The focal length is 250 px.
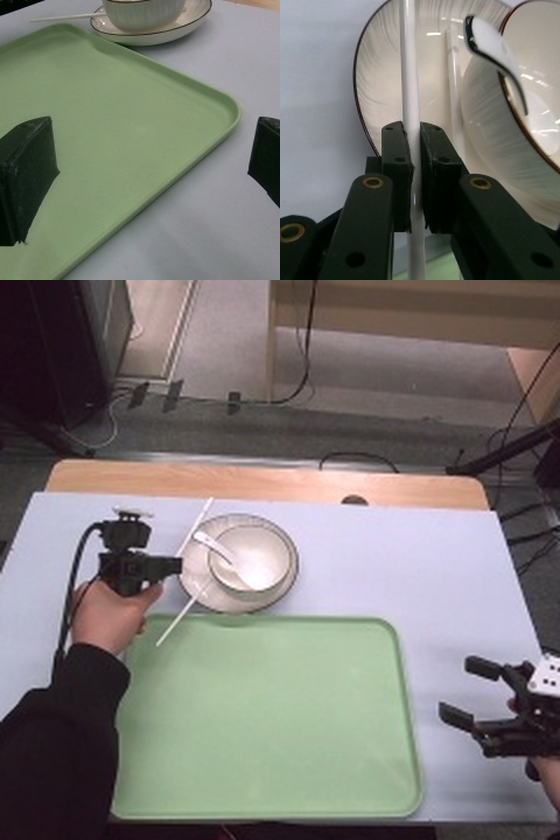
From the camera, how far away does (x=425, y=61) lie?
193mm

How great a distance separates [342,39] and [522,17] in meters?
0.12

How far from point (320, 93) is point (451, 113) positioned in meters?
0.09

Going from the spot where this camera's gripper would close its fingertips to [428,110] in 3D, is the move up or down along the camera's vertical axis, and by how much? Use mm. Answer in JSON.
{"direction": "up", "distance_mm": 23}

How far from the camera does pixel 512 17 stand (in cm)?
14.5

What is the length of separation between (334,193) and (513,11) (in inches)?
5.51

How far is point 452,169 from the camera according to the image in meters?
0.08

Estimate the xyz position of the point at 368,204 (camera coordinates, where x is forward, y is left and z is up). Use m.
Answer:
(0.062, 0.013, -0.016)

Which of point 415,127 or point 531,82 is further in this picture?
point 531,82

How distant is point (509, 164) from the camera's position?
12.9 centimetres

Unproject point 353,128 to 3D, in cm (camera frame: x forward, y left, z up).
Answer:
(16.0, 4.3, 0.7)

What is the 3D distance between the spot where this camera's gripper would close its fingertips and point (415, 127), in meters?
0.01

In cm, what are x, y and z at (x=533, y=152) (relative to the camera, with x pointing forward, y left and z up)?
(11.4, -4.7, -0.5)

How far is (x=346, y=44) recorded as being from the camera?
0.588 feet

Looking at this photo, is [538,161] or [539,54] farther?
[539,54]

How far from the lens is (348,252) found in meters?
0.05

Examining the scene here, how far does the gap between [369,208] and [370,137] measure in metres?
0.07

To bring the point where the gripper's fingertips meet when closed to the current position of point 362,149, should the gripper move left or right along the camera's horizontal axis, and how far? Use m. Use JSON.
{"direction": "left", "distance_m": 0.031}

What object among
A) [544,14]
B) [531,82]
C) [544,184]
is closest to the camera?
[544,184]

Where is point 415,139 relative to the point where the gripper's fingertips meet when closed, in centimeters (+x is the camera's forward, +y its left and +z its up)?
(-1.3, -0.4, 0.2)

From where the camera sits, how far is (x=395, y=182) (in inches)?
3.03

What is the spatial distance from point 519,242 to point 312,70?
157 millimetres

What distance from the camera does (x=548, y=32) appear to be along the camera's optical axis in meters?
0.17

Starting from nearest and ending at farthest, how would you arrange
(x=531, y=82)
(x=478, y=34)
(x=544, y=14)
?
(x=478, y=34)
(x=544, y=14)
(x=531, y=82)

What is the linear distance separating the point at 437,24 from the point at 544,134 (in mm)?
111

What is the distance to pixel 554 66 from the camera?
7.21 inches

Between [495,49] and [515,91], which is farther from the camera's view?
[515,91]
